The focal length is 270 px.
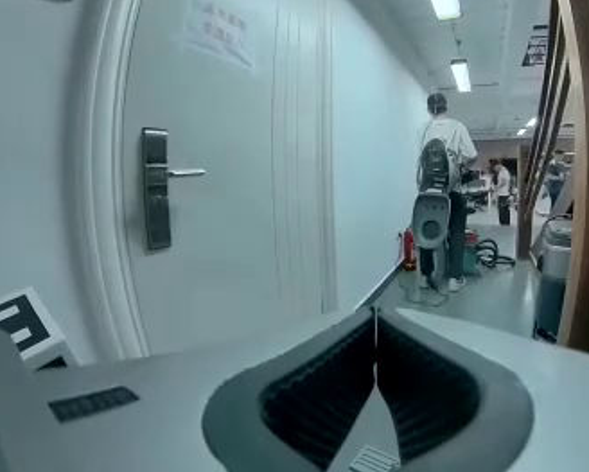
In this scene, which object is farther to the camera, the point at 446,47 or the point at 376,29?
the point at 446,47

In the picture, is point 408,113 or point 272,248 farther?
point 408,113

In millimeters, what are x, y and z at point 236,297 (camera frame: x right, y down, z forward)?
(-257, 267, 1241)

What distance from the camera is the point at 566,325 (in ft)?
2.951

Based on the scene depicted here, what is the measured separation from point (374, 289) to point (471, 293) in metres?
0.952

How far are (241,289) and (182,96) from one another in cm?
82.1

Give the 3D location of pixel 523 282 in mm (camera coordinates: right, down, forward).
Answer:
(2298, 618, 2203)

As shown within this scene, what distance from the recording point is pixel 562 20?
59.1 cm

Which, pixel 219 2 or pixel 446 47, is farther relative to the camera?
pixel 446 47

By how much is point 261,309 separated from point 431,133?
201.7 centimetres

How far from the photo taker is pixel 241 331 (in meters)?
1.283

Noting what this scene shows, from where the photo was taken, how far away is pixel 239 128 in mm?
1119

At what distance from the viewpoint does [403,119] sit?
8.898ft

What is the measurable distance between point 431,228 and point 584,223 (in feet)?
5.033

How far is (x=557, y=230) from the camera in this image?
1141 millimetres

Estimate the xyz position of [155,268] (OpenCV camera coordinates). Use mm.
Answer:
(-475, 120, 947)

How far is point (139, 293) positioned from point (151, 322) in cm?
11.4

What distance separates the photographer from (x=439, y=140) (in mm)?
1983

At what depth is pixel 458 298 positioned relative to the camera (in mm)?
2236

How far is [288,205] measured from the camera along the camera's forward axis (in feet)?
4.678

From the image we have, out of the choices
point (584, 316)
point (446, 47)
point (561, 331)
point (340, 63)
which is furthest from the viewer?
point (446, 47)

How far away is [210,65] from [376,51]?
70.91 inches

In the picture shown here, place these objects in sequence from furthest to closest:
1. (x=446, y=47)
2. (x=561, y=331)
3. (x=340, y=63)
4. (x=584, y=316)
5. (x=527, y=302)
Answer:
1. (x=446, y=47)
2. (x=527, y=302)
3. (x=340, y=63)
4. (x=561, y=331)
5. (x=584, y=316)
